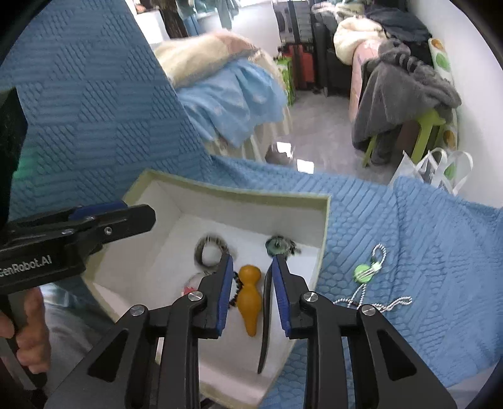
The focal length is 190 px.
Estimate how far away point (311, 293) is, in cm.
7.8
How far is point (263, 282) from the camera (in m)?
0.229
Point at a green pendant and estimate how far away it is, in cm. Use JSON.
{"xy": [365, 272], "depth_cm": 19.4}
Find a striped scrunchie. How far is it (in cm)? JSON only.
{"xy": [211, 249], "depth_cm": 27.4}
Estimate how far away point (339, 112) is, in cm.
109.8
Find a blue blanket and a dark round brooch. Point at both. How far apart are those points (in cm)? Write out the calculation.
Blue blanket: at (233, 94), depth ≈ 41.3 cm
Dark round brooch: at (277, 247), depth ≈ 24.0 cm
Offset in the image plane ≈ 33.7 cm
Depth offset = 41.3 - 24.0 = 17.3 cm
Distance = sqrt(offset in the image plane^2 + depth offset^2) = sqrt(33.7^2 + 17.3^2) = 37.9 cm
